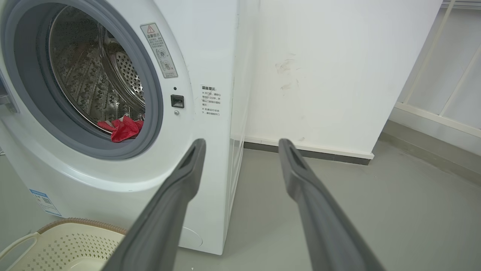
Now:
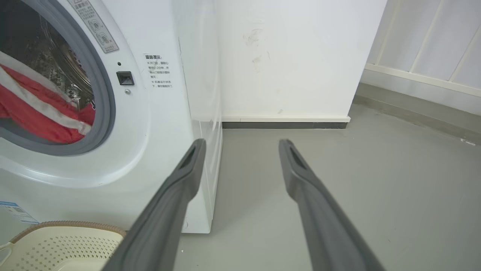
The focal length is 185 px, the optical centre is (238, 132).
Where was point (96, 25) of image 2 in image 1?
[162, 53]
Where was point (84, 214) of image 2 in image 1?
[107, 215]
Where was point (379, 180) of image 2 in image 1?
[401, 225]
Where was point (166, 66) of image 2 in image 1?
[218, 97]
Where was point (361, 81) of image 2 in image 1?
[390, 118]
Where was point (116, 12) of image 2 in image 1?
[185, 47]
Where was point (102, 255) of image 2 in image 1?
hidden
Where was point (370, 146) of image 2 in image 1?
[393, 187]
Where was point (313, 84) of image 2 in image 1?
[340, 117]
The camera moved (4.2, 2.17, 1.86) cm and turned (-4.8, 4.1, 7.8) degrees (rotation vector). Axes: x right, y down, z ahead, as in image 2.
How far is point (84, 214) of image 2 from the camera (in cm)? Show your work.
Same point in image 1: (107, 215)
Lens distortion: too large to triangulate
Depth ~ 49.2 cm
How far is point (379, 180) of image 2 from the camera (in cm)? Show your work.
Same point in image 1: (401, 225)
Lens distortion: too large to triangulate
Depth ~ 72.3 cm
